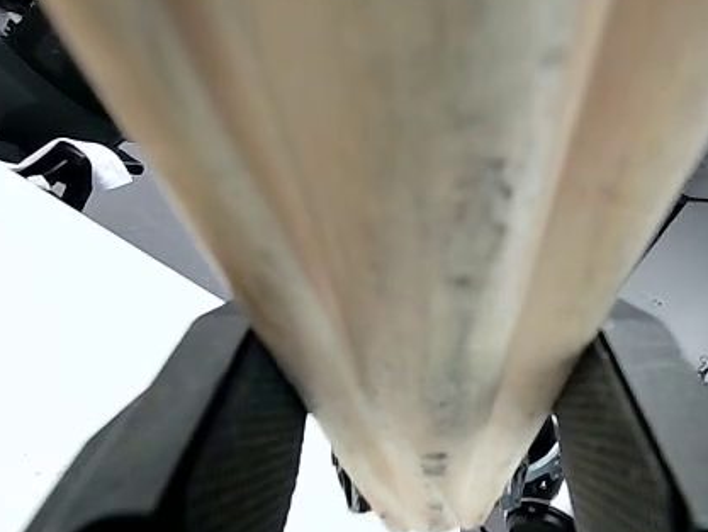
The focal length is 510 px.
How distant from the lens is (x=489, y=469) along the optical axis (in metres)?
0.09

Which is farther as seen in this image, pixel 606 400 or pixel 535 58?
pixel 606 400

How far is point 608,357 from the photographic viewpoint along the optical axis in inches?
2.45

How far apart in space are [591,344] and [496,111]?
39 millimetres

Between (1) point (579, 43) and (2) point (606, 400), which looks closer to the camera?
(1) point (579, 43)

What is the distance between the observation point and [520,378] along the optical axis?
0.229 ft

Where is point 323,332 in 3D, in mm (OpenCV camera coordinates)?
(-4, 8, 66)

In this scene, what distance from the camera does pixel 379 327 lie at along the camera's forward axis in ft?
0.20

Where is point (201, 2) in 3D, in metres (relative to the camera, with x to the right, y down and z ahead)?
(-0.012, -0.020, 0.041)

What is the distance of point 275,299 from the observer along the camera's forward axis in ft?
0.21

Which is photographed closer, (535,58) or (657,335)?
(535,58)

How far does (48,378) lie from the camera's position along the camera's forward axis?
0.44 m

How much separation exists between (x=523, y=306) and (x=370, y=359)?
21 mm

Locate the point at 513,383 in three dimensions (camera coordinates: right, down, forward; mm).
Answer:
(22, 17, 70)

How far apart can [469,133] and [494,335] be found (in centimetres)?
2.8

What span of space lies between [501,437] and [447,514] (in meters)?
0.03

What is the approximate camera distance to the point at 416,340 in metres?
0.06

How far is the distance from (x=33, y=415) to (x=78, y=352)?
0.285ft

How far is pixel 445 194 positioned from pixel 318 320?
0.03 m

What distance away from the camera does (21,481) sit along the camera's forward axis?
0.35m

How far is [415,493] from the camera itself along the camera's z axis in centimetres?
9.8
